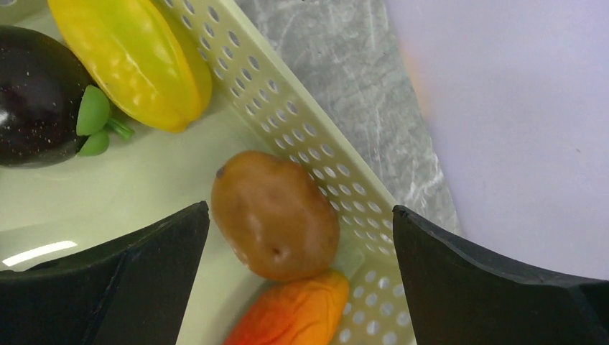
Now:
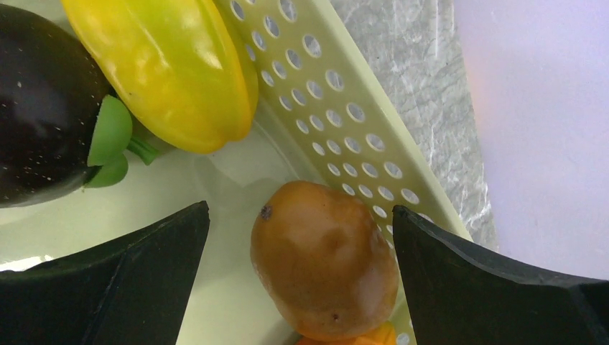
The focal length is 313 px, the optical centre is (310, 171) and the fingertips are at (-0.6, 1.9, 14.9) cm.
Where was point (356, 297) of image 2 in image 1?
[298, 239]
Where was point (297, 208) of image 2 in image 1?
[249, 173]
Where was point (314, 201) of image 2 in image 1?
[264, 168]
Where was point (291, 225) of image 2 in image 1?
[245, 186]
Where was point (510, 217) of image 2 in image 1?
[461, 182]
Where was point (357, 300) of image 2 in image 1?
[299, 241]
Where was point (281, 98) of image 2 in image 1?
[230, 85]
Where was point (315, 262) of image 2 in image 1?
[266, 215]
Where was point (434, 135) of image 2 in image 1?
[379, 114]
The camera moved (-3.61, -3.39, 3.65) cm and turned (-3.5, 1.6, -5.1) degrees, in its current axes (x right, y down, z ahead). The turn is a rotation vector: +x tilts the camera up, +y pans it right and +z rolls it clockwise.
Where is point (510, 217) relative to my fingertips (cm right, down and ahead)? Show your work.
Match in image 1: (461, 182)
Lens distortion: small
Without the rotation = (461, 182) rotated by (3.5, -1.6, 5.1) degrees = (449, 176)
Disparity in x = 449 - 510 = -61 px
Pixels from centre = 449 - 310 = 139 px
Depth = (focal length * move right - pixels from centre * move ahead) / disparity = (313 * (-3.61) - 139 * 3.65) / (-61) = (-1129.93 - 507.35) / (-61) = -1637.28 / (-61) = 26.8 cm
Right of the camera: about 17.3 cm
Down from the camera: about 4.0 cm
Offset = (right, down, depth) - fingertips = (17.3, 4.0, 26.8) - (-0.6, 1.9, 14.9) = (17.9, 2.1, 11.9) cm
Between the fingers? no
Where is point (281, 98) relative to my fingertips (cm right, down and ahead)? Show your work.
Match in image 1: (230, 85)
Lens distortion: small
Without the rotation = (230, 85) rotated by (3.5, -1.6, 5.1) degrees = (228, 56)
Disparity in x = 228 - 281 = -53 px
Pixels from centre = 228 - 310 = -82 px
Depth = (focal length * move right - pixels from centre * move ahead) / disparity = (313 * (-3.61) - (-82) * 3.65) / (-53) = (-1129.93 - (-299.3)) / (-53) = -830.63 / (-53) = 15.7 cm
Right of the camera = (x - centre x) * depth / focal length = (281 - 310) * 15.7 / 313 = -1.5 cm
Down from the camera = (y - centre y) * depth / focal length = (98 - 171) * 15.7 / 313 = -3.7 cm
Offset = (right, down, depth) - fingertips = (-1.5, -3.7, 15.7) - (-0.6, 1.9, 14.9) = (-0.9, -5.6, 0.8) cm
Between the fingers? no
